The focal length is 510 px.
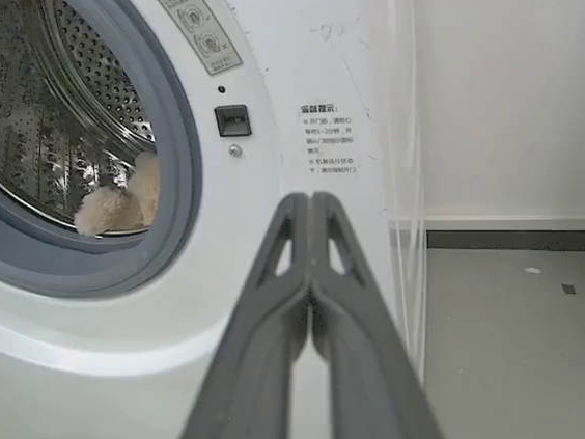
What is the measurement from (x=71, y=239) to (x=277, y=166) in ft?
1.013

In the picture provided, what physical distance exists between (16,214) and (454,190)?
66.9 cm

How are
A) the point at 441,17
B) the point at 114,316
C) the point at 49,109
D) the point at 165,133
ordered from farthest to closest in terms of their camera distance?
the point at 441,17
the point at 49,109
the point at 114,316
the point at 165,133

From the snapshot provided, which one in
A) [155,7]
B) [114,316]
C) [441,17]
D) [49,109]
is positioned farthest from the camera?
[441,17]

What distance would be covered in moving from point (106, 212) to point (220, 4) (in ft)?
1.070

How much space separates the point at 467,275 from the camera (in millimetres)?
896

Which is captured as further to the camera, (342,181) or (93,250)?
(93,250)

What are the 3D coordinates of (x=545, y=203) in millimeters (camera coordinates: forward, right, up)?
(849, 425, 27)

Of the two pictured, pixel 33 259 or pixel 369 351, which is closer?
pixel 369 351

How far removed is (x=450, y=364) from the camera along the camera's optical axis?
0.745m

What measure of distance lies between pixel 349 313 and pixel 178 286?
0.386m

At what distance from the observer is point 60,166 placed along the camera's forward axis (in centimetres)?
64.5

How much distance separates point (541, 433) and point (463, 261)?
13.87 inches

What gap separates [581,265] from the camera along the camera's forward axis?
862 mm

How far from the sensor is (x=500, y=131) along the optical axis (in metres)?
0.798

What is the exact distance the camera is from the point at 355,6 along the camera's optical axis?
0.262 meters

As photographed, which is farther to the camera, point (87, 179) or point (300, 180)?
point (87, 179)

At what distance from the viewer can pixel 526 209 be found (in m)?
0.865

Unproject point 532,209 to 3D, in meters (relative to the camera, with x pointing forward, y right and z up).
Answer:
(0.862, 0.409, 0.019)

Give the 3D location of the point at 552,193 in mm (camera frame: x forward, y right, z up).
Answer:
(834, 430, 44)

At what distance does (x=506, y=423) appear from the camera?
653mm

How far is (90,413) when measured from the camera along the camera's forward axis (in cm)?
56.2

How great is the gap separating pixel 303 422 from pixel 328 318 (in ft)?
1.367
